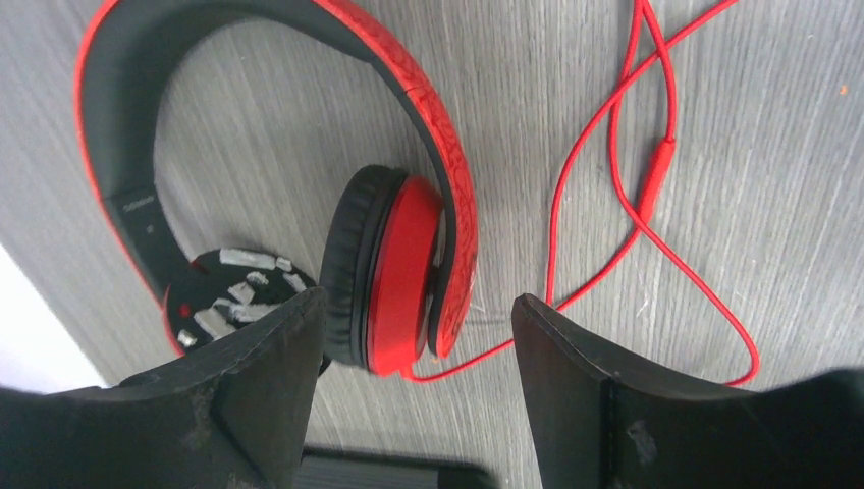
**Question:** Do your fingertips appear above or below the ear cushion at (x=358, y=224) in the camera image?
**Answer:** below

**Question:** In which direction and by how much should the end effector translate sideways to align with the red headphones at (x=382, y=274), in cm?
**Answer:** left: 1.2 cm

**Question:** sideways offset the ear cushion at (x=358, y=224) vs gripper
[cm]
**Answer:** left: 2.1 cm

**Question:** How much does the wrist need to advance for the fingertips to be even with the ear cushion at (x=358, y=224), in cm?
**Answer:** 2.6 cm

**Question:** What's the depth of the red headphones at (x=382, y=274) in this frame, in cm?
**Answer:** 15.1 cm

